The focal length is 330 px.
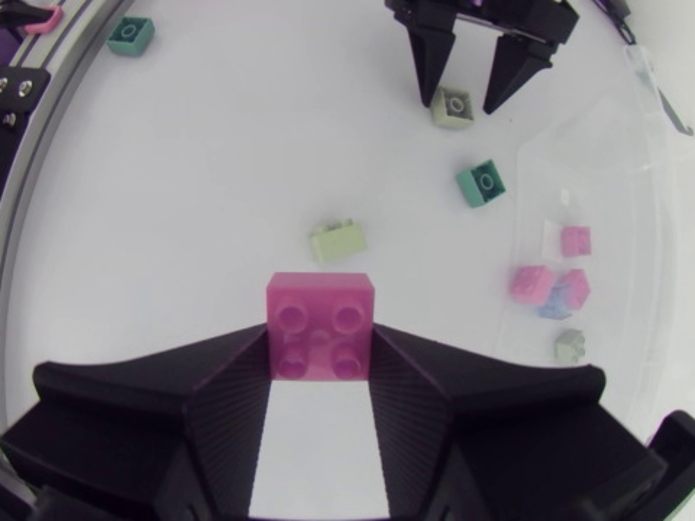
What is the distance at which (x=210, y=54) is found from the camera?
218mm

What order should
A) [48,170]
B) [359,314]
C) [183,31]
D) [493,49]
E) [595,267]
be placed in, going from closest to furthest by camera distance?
[359,314] → [48,170] → [183,31] → [493,49] → [595,267]

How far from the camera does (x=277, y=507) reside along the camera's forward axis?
0.741 ft

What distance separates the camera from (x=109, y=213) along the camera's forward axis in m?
0.20

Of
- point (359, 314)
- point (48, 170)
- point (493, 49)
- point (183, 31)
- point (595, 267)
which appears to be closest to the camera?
point (359, 314)

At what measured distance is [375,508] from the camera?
0.25m

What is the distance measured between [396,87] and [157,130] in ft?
0.67

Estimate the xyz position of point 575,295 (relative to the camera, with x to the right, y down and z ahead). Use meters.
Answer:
(0.236, 0.039, 0.280)

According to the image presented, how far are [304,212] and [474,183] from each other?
0.14 m

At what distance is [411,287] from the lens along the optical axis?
0.26 meters

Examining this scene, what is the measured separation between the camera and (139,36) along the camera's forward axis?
0.595ft

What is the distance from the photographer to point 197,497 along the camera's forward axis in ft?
0.12

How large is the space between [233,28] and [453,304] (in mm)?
307

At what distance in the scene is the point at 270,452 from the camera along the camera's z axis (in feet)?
0.74

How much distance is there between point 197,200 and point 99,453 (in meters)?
0.21

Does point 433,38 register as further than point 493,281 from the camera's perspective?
No

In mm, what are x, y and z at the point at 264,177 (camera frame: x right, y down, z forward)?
(-60, -61, 229)

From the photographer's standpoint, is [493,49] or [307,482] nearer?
[307,482]

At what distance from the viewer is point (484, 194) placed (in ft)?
0.87

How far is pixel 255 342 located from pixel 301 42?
0.866 feet

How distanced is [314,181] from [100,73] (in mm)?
220

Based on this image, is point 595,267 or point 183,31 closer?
point 183,31

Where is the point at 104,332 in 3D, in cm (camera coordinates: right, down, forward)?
(-18.0, 5.7, 19.5)
